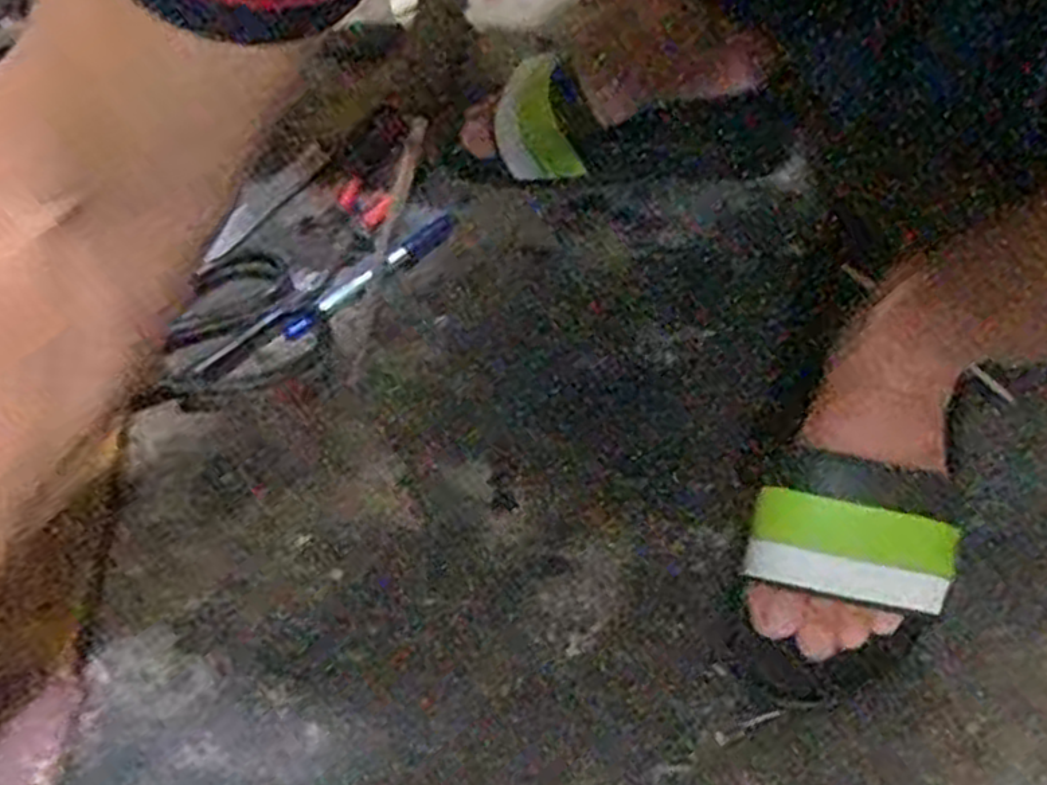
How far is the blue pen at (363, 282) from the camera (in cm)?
63.7
